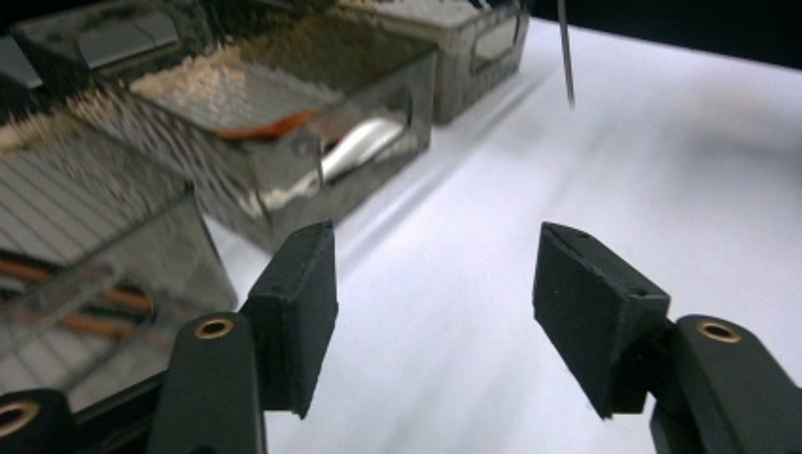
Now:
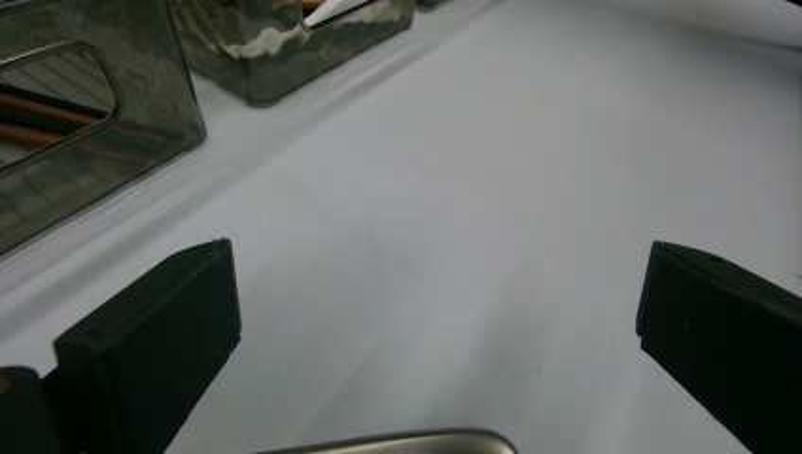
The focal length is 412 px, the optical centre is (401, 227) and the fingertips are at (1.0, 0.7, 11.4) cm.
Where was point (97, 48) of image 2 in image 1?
[138, 274]
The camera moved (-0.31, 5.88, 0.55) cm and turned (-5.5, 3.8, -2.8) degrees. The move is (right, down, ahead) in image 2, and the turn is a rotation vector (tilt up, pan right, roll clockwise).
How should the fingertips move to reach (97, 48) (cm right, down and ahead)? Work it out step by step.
Match in image 1: (138, 274)
Lens distortion: small
Corrected for the turn = (138, 274) rotated by (5.5, -3.8, 2.8) degrees = (98, 221)
Parallax in y = 221 − 48 = 173 px
Pixels from centre = 221 − 227 = -6 px
Depth = (focal length × move down − pixels from centre × move ahead) / parallax = (412 × 5.88 − (-6) × 0.55) / 173 = (2422.56 − (-3.3)) / 173 = 2425.86 / 173 = 14.0 cm
Right of the camera = (x − centre x) × depth / focal length = (97 − 401) × 14.0 / 412 = -10.3 cm
Down from the camera = (y − centre y) × depth / focal length = (48 − 227) × 14.0 / 412 = -6.1 cm
Offset = (right, down, depth) − fingertips = (-10.3, -6.1, 14.0) − (1.0, 0.7, 11.4) = (-11.3, -6.8, 2.6) cm
Between the fingers? no
